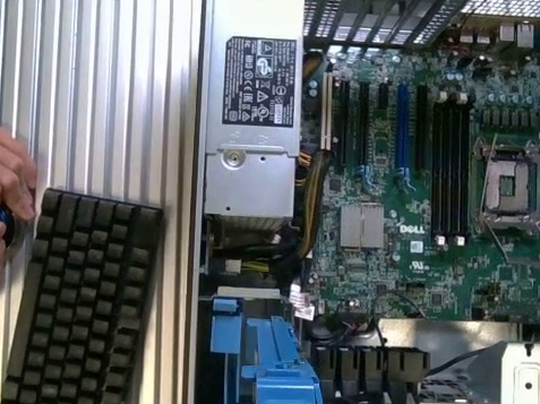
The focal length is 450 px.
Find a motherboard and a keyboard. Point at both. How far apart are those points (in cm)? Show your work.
Motherboard: pixel (455, 189), depth: about 46.6 cm
Keyboard: pixel (80, 325), depth: about 44.0 cm
Gap across the image: about 40.8 cm
Depth gap = 46.6 - 44.0 = 2.6 cm
Total distance = sqrt(gap across the image^2 + depth gap^2) = sqrt(40.8^2 + 2.6^2) = 40.9 cm
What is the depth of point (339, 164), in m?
0.465
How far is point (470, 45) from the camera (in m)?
0.465
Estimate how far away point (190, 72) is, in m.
0.486
